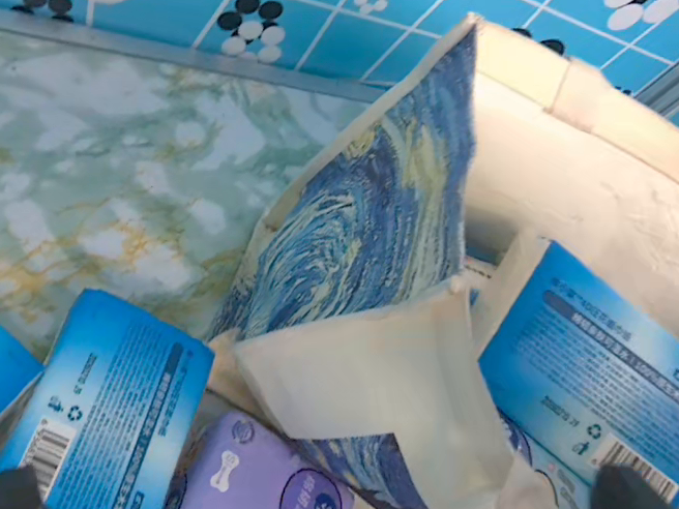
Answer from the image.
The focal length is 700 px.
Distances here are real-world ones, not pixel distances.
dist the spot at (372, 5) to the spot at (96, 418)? I'd say 45.2 cm.
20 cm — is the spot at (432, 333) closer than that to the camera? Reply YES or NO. NO
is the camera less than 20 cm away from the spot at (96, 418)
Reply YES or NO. NO
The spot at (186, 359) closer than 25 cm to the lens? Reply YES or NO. NO
